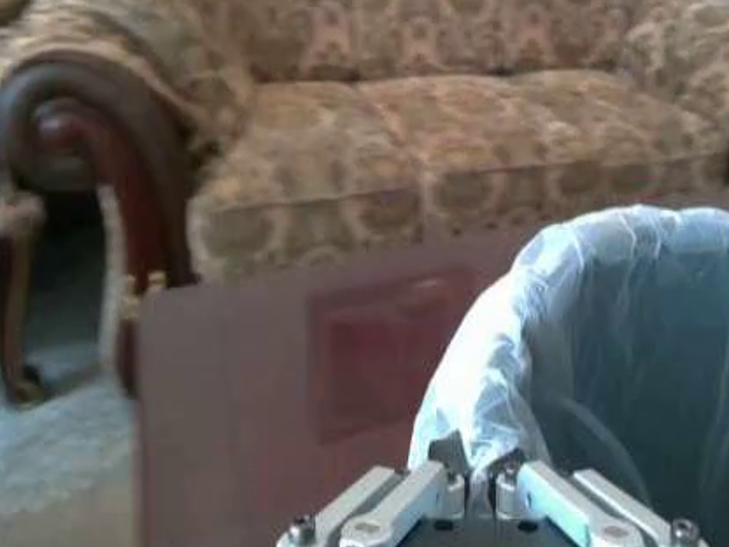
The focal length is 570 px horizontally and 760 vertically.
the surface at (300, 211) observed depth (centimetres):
136.1
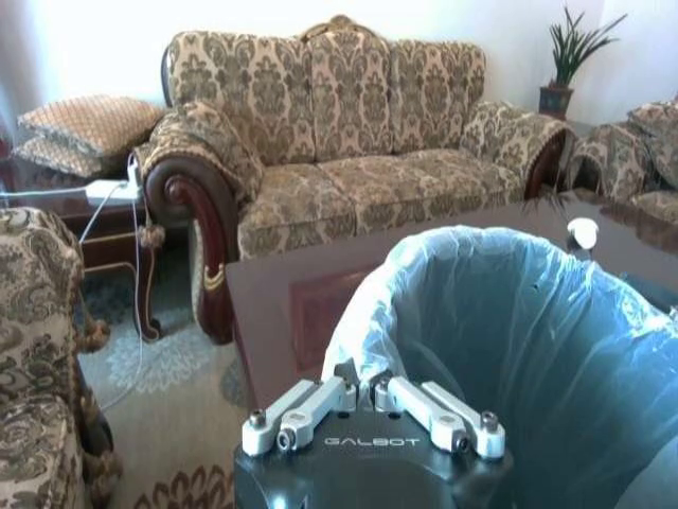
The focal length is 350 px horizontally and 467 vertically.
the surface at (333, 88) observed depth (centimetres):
206.7
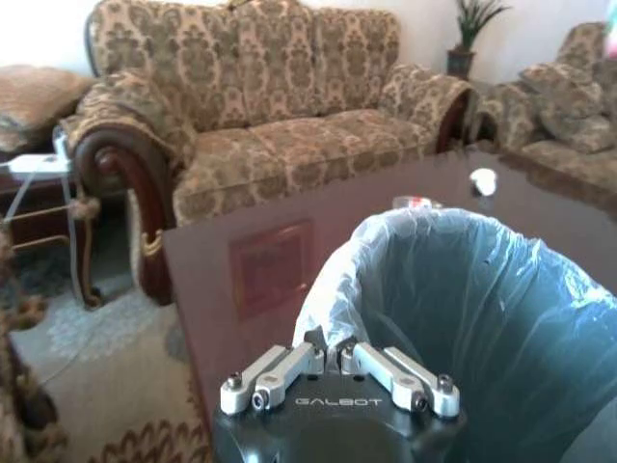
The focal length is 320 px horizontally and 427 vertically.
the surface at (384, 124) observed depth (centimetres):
208.5
